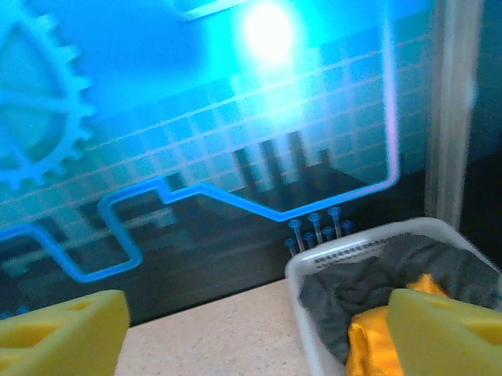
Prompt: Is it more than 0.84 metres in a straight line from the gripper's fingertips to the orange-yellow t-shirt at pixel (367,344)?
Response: nope

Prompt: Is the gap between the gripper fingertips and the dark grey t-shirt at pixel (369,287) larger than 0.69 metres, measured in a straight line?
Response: nope

